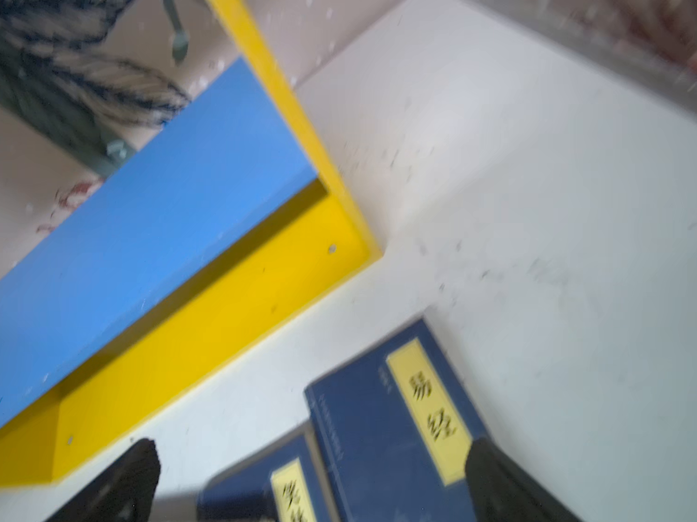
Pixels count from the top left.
Straight-line range from the fingertips to the yellow label at pixel <443, 432>: 7 inches.
The navy book at pixel <397, 422> lies to the gripper's right.
In the gripper's forward direction, the gap from the tips to the navy book at pixel <397, 422> measures 4 inches.
